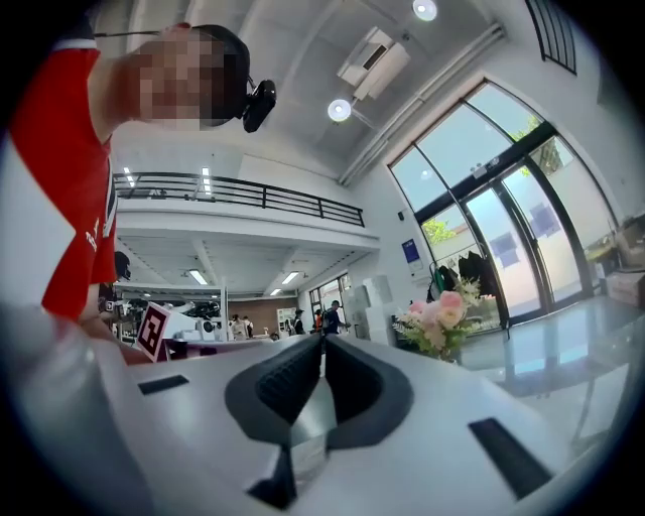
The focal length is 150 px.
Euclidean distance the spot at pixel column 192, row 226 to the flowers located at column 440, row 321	9 ft
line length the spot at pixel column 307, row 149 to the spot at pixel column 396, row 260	13 ft
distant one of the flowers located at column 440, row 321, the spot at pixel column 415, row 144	The spot at pixel column 415, row 144
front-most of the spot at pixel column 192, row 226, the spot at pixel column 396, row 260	The spot at pixel column 192, row 226
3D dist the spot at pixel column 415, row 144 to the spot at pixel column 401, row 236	8 ft
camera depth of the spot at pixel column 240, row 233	7 ft
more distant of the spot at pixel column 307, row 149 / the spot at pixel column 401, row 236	The spot at pixel column 307, row 149
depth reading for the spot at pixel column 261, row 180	10 ft
